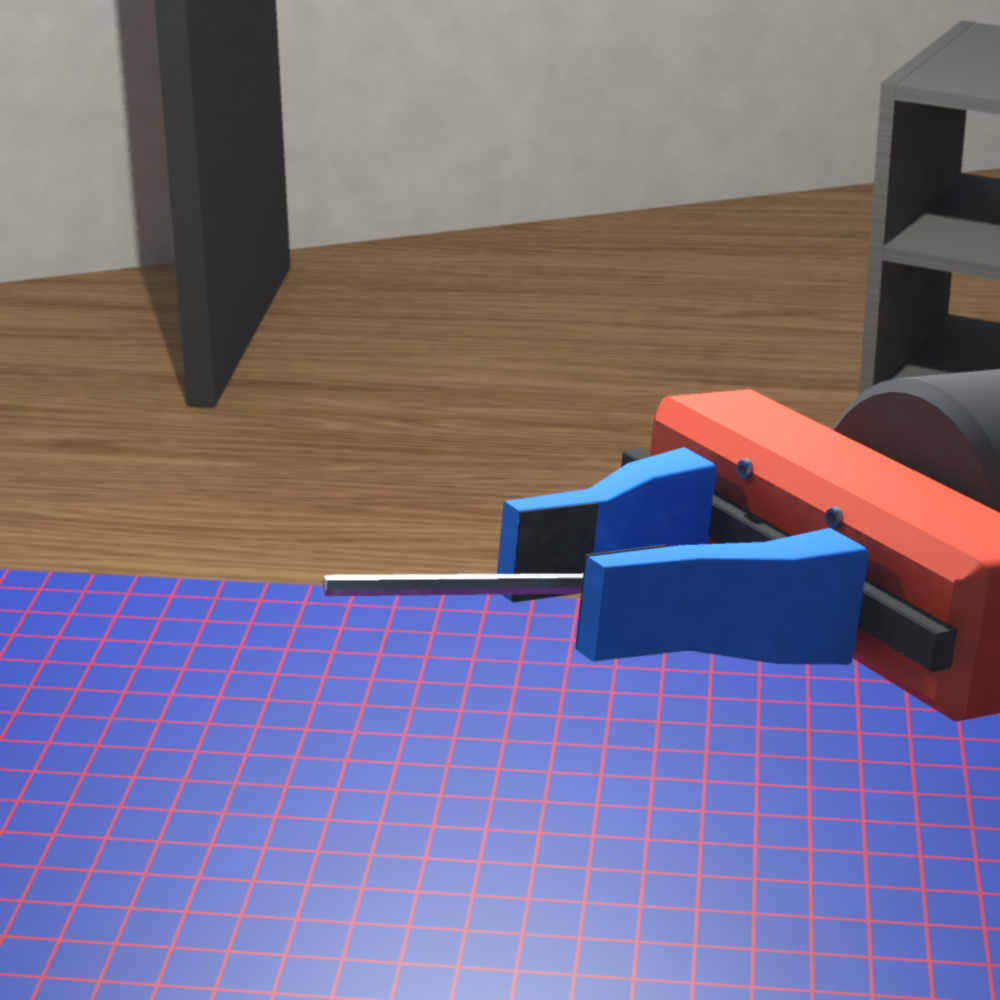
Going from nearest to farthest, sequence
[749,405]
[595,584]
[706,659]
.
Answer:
[595,584] < [749,405] < [706,659]

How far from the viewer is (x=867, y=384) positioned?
1.891 meters

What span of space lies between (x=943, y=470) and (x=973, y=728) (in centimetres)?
40.3

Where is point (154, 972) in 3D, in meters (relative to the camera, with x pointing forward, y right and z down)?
(0.767, -0.119, 0.163)

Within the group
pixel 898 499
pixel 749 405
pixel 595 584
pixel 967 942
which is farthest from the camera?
pixel 967 942

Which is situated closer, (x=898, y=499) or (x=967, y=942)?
(x=898, y=499)

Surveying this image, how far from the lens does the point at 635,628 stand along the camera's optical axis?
472 mm

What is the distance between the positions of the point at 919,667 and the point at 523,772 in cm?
41.0

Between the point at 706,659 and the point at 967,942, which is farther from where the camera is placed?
the point at 706,659

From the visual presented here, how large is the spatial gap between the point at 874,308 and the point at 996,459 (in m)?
1.376

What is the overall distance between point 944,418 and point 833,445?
0.029 m

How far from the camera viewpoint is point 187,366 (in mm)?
2856

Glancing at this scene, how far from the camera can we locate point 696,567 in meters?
0.473

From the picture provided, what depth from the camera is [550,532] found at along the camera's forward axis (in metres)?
0.497

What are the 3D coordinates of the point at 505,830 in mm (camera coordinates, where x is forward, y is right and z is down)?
(839, 2, 124)

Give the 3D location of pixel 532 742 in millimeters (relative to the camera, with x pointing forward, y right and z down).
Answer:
(892, 13, 97)

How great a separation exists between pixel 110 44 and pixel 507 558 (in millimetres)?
2810

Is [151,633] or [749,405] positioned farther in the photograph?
[151,633]

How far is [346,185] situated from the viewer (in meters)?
3.371

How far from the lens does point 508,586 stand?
18.78 inches

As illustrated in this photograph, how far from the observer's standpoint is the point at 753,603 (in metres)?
0.477

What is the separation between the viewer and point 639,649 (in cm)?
47.4

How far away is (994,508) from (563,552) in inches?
3.86
